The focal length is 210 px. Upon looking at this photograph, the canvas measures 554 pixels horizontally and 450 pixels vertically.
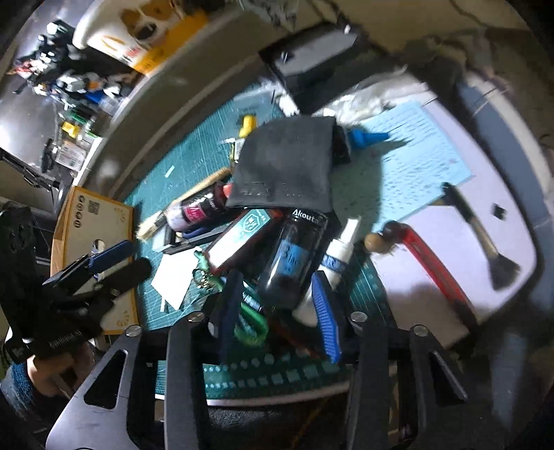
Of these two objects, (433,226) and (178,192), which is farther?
(178,192)

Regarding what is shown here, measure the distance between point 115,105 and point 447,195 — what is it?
501 mm

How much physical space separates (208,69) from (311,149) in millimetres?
301

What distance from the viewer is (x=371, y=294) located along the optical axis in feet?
0.565

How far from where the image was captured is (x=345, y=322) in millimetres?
74

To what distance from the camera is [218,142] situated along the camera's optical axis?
31.1 centimetres

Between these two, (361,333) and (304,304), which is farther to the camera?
(304,304)

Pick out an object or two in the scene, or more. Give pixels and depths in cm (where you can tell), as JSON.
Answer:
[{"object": "white board", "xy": [450, 242], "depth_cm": 14.7}, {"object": "cardboard box", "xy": [94, 225], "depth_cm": 29.1}, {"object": "small brush", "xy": [485, 242]}, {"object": "blue label", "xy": [294, 256], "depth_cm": 17.3}, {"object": "white tube", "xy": [338, 256], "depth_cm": 17.3}]

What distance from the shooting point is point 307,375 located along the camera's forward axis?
174 mm

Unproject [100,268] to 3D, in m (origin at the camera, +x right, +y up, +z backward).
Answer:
(-0.182, -0.047, -0.164)

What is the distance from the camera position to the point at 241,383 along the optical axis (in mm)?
200

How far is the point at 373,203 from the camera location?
0.190 meters

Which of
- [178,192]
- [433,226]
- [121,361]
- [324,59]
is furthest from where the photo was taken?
[178,192]

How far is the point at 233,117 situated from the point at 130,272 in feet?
0.915

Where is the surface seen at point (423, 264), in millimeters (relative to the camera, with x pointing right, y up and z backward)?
(133, -37, -156)

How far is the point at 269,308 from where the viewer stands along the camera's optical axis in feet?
0.673

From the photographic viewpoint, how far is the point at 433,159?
169 millimetres

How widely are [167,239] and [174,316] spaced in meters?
0.115
